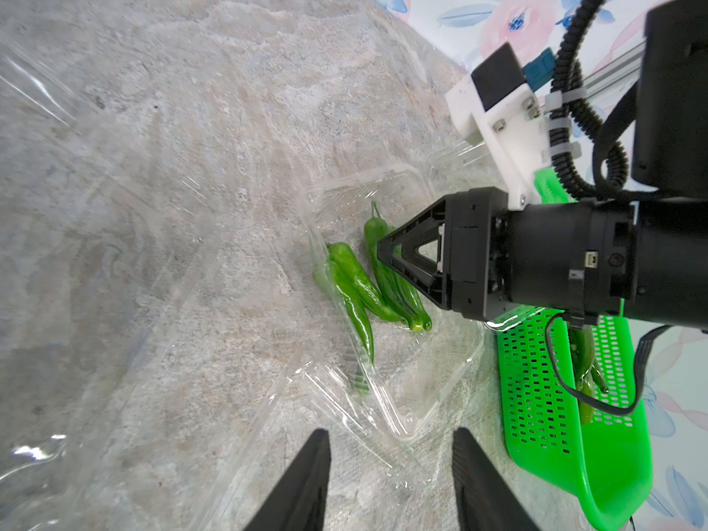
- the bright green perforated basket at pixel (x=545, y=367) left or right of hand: right
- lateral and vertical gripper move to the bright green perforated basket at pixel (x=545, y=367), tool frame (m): right 0.164 and down 0.142
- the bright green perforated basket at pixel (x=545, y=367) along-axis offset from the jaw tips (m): 0.177
